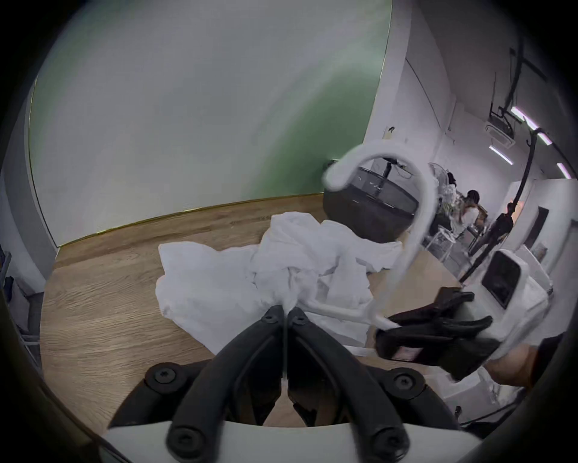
So how far is point x=346, y=143 from point x=146, y=265 in centimetres?
74.4
Tell me how far into the scene point x=146, y=265 sits, measured from the camera. Answer in centimetres.
25.7
I want to know how far point x=271, y=203 is from the camera. Answer in centimetres.
53.8
Of point x=173, y=231 and point x=316, y=144, which has the smaller depth?
point x=173, y=231
